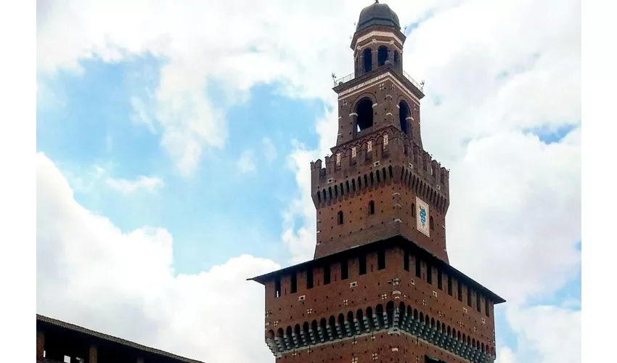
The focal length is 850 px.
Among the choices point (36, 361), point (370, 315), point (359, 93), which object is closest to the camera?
point (36, 361)

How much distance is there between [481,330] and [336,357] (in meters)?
10.2

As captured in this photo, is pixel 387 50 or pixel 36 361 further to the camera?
pixel 387 50

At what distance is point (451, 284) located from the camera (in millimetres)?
49438

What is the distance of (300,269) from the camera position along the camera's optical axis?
49219 mm

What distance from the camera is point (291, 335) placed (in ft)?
158

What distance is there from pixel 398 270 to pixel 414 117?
1390 centimetres

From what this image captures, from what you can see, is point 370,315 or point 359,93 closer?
point 370,315

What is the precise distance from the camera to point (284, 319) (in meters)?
48.9

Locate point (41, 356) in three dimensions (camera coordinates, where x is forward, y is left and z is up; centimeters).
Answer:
(3428, 1073, -705)

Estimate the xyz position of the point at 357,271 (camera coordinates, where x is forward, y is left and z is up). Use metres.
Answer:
(46.72, -2.69, -4.96)

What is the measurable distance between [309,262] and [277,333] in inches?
177

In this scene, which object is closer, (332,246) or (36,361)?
(36,361)

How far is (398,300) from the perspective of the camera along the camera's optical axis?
1745 inches

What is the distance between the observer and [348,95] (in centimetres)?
5544

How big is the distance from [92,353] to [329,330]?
14.4m

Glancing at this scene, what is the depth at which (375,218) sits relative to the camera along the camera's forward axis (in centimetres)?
4994

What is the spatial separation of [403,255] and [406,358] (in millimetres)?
5427

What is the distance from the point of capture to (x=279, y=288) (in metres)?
50.1

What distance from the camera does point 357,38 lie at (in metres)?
56.7

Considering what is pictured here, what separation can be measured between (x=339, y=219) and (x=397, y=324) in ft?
30.8

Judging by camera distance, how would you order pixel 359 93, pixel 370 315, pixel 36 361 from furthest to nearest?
pixel 359 93, pixel 370 315, pixel 36 361

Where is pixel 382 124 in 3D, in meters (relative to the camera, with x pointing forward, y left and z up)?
(52.56, -4.59, 3.52)
